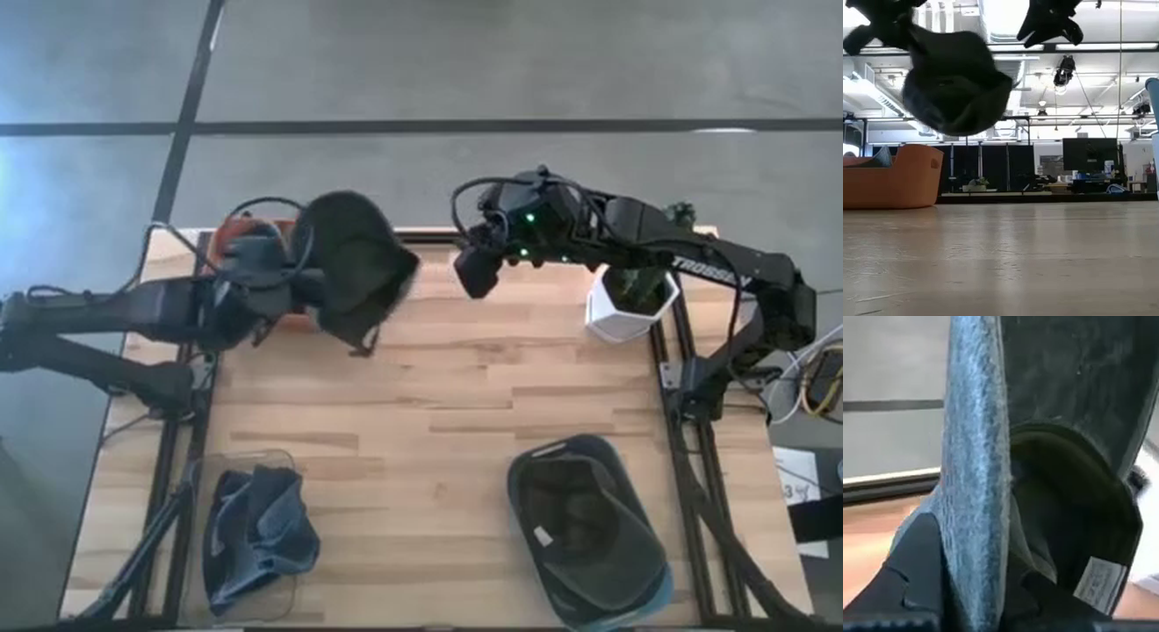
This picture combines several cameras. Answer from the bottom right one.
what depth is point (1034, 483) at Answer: 172mm
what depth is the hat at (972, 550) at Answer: 71mm
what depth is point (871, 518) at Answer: 491mm
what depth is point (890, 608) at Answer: 60mm
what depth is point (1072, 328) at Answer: 177mm
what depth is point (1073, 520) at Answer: 177mm
